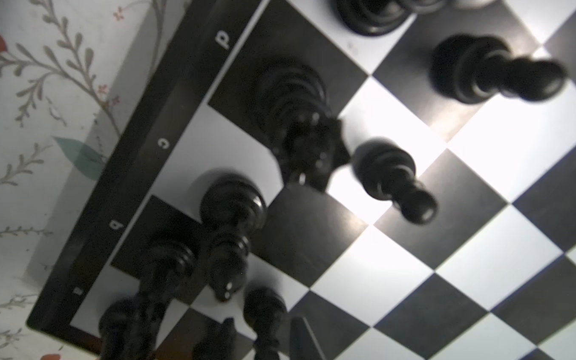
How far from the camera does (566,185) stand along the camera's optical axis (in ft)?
0.328

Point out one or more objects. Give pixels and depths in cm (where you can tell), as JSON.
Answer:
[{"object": "black pawn", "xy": [265, 335], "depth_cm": 9.4}, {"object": "small black plastic chessmen", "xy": [295, 91]}, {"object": "square black-and-silver chequered chessboard", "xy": [313, 233], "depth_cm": 9.7}]

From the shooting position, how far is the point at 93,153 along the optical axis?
0.095m

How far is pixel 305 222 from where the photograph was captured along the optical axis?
95 mm

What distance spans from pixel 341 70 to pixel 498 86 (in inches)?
1.38

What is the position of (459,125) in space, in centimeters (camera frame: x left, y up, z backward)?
(-4.9, 1.5, -8.7)

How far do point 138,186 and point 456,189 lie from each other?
9.9 centimetres

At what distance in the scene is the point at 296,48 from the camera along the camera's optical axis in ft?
0.241

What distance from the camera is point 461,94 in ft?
0.254

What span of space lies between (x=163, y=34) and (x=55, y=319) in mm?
105

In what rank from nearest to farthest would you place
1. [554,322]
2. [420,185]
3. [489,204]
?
[420,185], [489,204], [554,322]

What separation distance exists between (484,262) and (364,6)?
0.095m

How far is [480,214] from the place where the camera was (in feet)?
0.332

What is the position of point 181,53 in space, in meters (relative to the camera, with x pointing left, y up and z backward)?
(0.028, 0.030, -0.071)

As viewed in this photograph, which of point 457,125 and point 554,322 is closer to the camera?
point 457,125

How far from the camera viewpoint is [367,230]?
0.099 metres

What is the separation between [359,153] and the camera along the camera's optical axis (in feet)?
0.287

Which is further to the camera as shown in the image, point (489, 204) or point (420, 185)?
point (489, 204)
